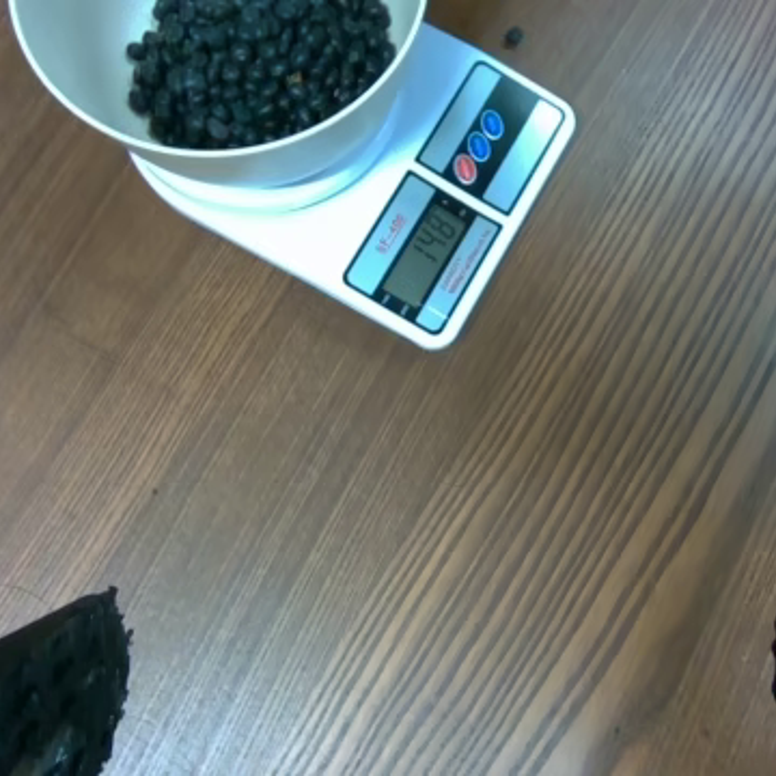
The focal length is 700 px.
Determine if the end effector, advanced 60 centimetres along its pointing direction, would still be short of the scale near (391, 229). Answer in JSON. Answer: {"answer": false}
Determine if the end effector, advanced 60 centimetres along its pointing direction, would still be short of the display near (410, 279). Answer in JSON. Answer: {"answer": false}
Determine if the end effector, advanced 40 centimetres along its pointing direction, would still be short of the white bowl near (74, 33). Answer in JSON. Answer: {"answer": false}
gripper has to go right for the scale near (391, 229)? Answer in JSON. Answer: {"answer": false}
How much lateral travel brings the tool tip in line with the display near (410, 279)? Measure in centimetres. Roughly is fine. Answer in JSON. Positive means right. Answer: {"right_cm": -3}
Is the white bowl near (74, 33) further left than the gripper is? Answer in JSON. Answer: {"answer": true}
